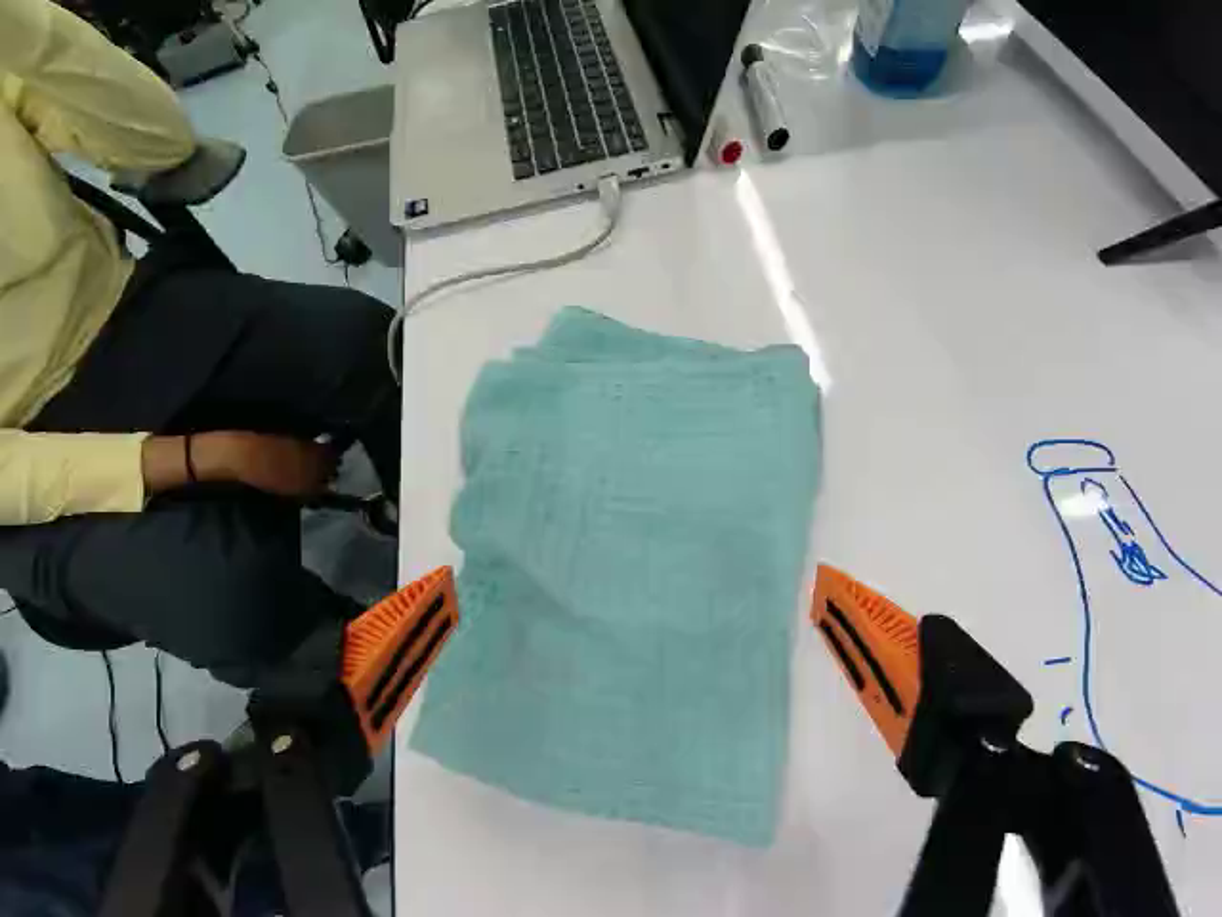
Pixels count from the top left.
- the towel overall length: 23.6 centimeters
- width across the towel: 16.2 centimeters
- distance from the tabletop to the laptop: 40.6 centimeters
- camera proximity the laptop vs the towel: the towel
